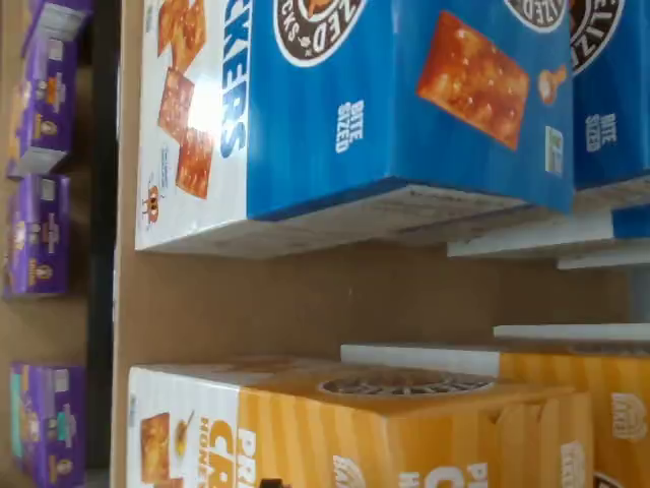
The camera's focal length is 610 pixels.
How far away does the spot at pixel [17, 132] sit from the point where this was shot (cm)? 79.2
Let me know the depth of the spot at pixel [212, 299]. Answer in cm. 34.1
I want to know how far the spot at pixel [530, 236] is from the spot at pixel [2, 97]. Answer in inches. 32.0
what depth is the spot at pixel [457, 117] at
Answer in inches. 6.1
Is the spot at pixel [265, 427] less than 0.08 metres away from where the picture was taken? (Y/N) N.
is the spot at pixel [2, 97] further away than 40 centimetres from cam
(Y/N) Y.
